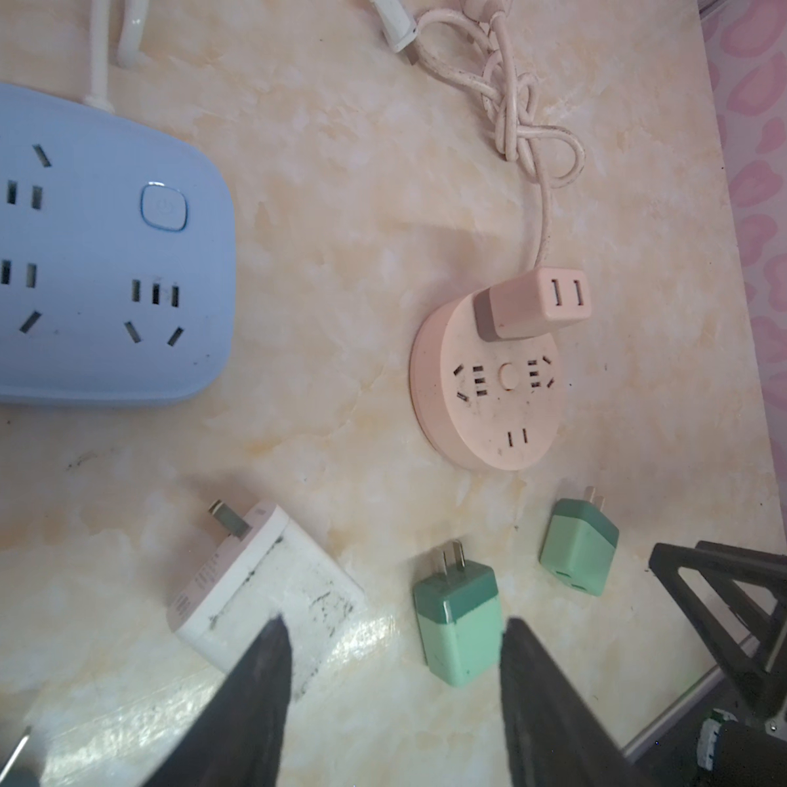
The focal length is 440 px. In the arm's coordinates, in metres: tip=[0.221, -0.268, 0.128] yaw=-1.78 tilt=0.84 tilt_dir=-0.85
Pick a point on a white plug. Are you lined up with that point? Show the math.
White plug: pixel (257, 585)
Where the gripper would land if it went straight down: (266, 570)
Gap right in the picture ≈ -0.003 m
Gap up in the picture ≈ -0.005 m
Picture right, in the arm's axes = (cos(yaw), sin(yaw)) = (cos(-1.78), sin(-1.78)) = (-0.208, -0.978)
Picture up, in the arm's axes = (-sin(yaw), cos(yaw)) = (0.978, -0.208)
Move = gap right · picture right + gap up · picture up = -0.003 · (-0.208, -0.978) + (-0.005) · (0.978, -0.208) = (-0.004, 0.004) m
Goal = tip + move = (0.221, -0.268) + (-0.004, 0.004) = (0.217, -0.264) m
Distance to move = √((-0.004)² + 0.004²) = 0.006 m
Lined up (within 0.02 m)? 0.006 < 0.02, so yes
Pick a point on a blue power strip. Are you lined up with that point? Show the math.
Blue power strip: pixel (52, 251)
Where the gripper would land if it went straight down: (266, 570)
Gap right in the picture ≈ -0.076 m
Gap up in the picture ≈ 0.101 m
Picture right, in the arm's axes = (cos(yaw), sin(yaw)) = (cos(-1.78), sin(-1.78)) = (-0.208, -0.978)
Picture up, in the arm's axes = (-sin(yaw), cos(yaw)) = (0.978, -0.208)
Move = gap right · picture right + gap up · picture up = -0.076 · (-0.208, -0.978) + 0.101 · (0.978, -0.208) = (0.115, 0.053) m
Goal = tip + move = (0.221, -0.268) + (0.115, 0.053) = (0.336, -0.215) m
Distance to move = √(0.115² + 0.053²) = 0.127 m
Lined up (within 0.02 m)? 0.127 ≥ 0.02, so no
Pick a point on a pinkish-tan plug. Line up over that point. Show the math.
Pinkish-tan plug: pixel (536, 303)
Where the gripper would land if it went straight down: (266, 570)
Gap right in the picture ≈ 0.112 m
Gap up in the picture ≈ 0.110 m
Picture right, in the arm's axes = (cos(yaw), sin(yaw)) = (cos(-1.78), sin(-1.78)) = (-0.208, -0.978)
Picture up, in the arm's axes = (-sin(yaw), cos(yaw)) = (0.978, -0.208)
Move = gap right · picture right + gap up · picture up = 0.112 · (-0.208, -0.978) + 0.110 · (0.978, -0.208) = (0.084, -0.132) m
Goal = tip + move = (0.221, -0.268) + (0.084, -0.132) = (0.305, -0.400) m
Distance to move = √(0.084² + (-0.132)²) = 0.156 m
Lined up before moving (within 0.02 m)? 0.156 ≥ 0.02, so no
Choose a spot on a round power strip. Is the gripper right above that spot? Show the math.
Round power strip: pixel (488, 402)
Where the gripper would land if it went straight down: (266, 570)
Gap right in the picture ≈ 0.120 m
Gap up in the picture ≈ 0.070 m
Picture right, in the arm's axes = (cos(yaw), sin(yaw)) = (cos(-1.78), sin(-1.78)) = (-0.208, -0.978)
Picture up, in the arm's axes = (-sin(yaw), cos(yaw)) = (0.978, -0.208)
Move = gap right · picture right + gap up · picture up = 0.120 · (-0.208, -0.978) + 0.070 · (0.978, -0.208) = (0.044, -0.132) m
Goal = tip + move = (0.221, -0.268) + (0.044, -0.132) = (0.265, -0.400) m
Distance to move = √(0.044² + (-0.132)²) = 0.139 m
Lined up (within 0.02 m)? 0.139 ≥ 0.02, so no
